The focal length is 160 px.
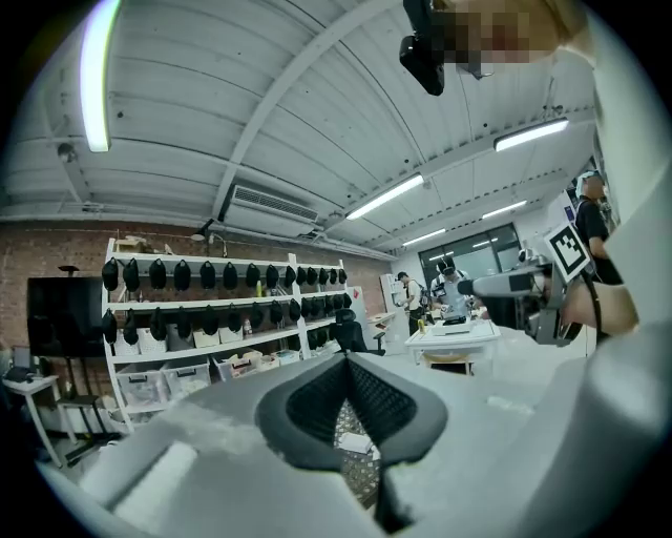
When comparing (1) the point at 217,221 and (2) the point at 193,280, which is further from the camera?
(1) the point at 217,221

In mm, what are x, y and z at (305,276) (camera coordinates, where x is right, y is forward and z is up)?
(-447, 2011, -38)

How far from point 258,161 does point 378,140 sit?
1.302 metres

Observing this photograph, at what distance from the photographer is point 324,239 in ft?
9.342

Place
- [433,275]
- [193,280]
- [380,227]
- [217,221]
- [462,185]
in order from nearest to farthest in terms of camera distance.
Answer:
1. [193,280]
2. [217,221]
3. [462,185]
4. [380,227]
5. [433,275]

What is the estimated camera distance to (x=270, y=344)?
2038 mm

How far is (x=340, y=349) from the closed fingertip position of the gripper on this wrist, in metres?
2.331

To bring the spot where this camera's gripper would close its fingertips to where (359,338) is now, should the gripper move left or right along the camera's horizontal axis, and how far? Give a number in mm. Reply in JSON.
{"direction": "right", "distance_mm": 234}

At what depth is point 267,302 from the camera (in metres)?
1.608

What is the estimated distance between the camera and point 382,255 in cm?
446.3

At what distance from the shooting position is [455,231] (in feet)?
13.352

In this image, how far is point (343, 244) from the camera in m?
3.182

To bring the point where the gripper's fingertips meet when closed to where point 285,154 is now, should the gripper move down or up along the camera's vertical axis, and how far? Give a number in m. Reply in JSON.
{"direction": "up", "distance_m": 1.314}

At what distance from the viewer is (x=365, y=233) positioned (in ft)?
12.234

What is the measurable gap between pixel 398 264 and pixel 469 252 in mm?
2303

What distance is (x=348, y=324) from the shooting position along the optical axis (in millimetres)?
1843

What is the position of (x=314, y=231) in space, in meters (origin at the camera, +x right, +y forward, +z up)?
(-0.430, 2.632, 0.727)

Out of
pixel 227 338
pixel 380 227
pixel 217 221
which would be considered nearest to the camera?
pixel 227 338

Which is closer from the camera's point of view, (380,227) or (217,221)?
(217,221)

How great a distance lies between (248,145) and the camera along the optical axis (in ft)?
3.383

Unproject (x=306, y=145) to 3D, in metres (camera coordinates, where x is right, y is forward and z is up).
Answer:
(-0.340, 1.324, 1.309)

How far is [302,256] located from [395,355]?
2.589 metres

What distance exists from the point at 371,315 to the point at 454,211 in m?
3.144

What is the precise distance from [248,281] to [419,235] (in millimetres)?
4188

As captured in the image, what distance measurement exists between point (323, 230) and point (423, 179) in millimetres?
1859

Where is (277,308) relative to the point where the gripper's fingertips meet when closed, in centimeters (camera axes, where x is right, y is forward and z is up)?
(-67.1, 149.7, -31.6)

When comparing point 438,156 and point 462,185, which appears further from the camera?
point 462,185
